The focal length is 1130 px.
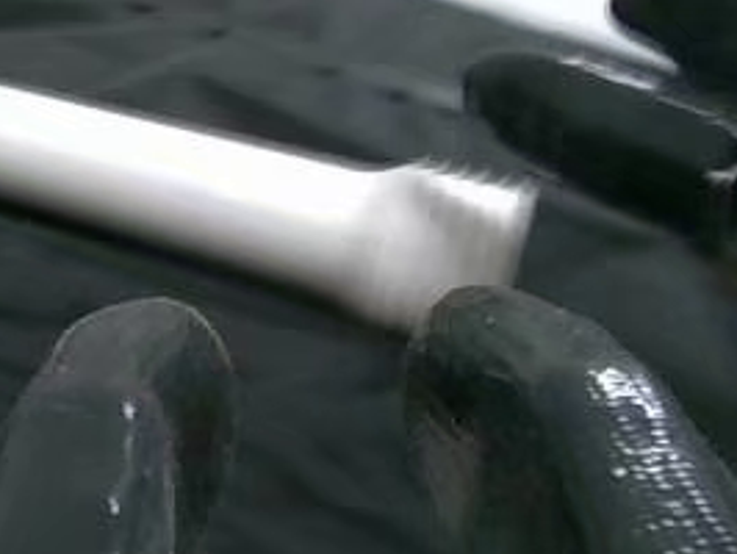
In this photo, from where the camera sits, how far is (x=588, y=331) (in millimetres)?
84

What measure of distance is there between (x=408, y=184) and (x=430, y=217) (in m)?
0.01

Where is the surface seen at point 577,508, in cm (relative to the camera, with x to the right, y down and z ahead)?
(1.2, 1.3, 6.6)

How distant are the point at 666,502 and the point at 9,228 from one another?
0.29 meters

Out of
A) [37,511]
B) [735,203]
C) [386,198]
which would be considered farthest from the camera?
[386,198]

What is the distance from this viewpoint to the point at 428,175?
12.15 inches

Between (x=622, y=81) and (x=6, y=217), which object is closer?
(x=622, y=81)

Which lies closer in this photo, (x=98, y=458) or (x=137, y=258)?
(x=98, y=458)

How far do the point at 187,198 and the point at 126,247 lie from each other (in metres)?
0.03

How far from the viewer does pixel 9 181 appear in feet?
1.10

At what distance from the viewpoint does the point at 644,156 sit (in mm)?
243

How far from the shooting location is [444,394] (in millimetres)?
88

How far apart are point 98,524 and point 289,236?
257mm

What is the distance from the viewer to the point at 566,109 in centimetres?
25.7

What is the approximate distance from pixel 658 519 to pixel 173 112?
359 mm

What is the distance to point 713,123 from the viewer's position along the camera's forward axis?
236 millimetres

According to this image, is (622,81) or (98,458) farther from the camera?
(622,81)

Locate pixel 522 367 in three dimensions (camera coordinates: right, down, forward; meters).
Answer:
(0.010, 0.006, 0.078)

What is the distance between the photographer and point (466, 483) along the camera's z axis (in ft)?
0.28

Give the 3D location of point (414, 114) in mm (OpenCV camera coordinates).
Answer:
(17, -63, 445)

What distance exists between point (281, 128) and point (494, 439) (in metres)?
0.34

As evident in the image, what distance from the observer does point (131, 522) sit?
0.206 feet

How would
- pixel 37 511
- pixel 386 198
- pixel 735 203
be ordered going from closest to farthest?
1. pixel 37 511
2. pixel 735 203
3. pixel 386 198
